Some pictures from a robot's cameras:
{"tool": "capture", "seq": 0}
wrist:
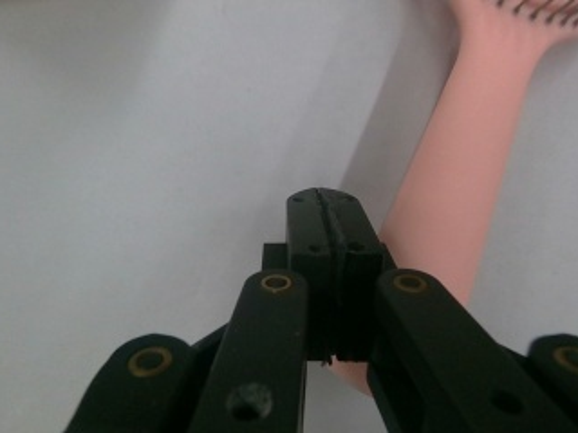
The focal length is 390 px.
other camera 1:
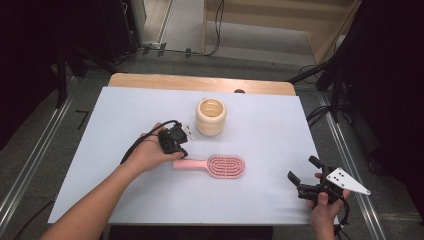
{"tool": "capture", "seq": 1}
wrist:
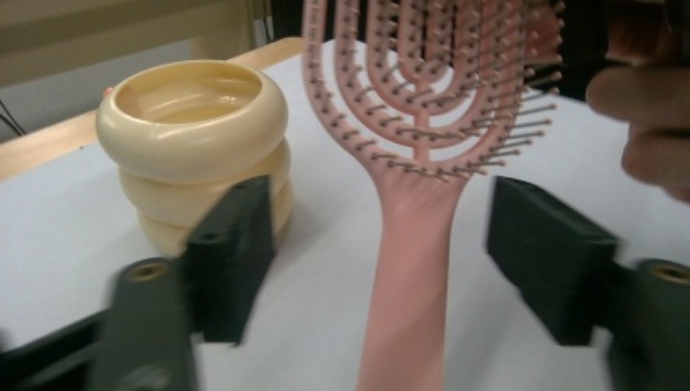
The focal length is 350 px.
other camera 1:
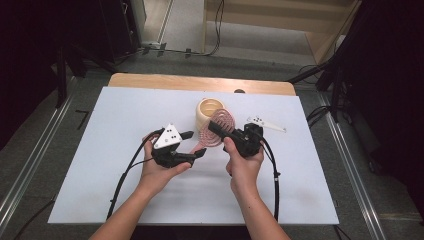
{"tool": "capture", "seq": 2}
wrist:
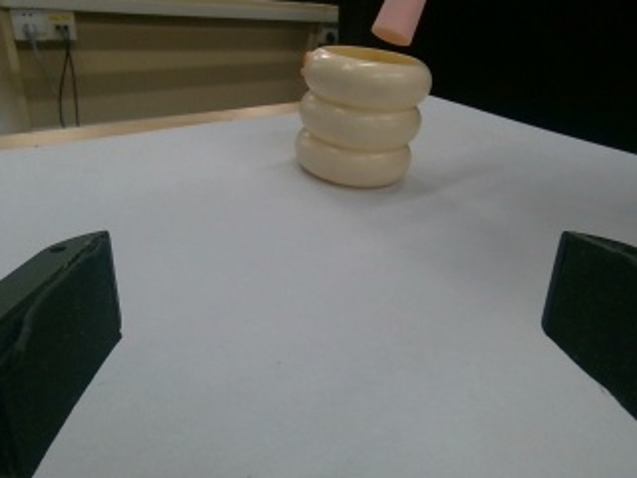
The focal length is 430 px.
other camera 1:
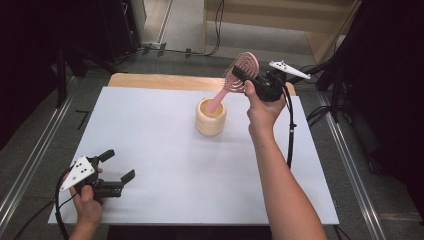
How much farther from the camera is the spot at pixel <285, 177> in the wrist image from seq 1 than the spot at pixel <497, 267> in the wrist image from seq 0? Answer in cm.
9.4 cm
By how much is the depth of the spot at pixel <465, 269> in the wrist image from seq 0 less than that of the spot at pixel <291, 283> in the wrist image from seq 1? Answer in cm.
12.4 cm
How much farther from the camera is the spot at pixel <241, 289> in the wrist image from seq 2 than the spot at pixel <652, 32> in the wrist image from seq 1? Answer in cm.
10.6 cm
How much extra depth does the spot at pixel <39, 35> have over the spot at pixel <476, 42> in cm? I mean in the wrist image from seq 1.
about 103.3 cm
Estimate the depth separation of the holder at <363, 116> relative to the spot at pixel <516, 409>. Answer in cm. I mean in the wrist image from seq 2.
about 14.5 cm
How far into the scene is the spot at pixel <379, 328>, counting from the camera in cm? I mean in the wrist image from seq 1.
about 11.1 cm
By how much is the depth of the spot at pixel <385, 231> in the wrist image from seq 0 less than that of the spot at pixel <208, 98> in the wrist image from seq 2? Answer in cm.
160.1 cm
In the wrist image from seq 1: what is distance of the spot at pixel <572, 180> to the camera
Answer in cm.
about 30.3 cm
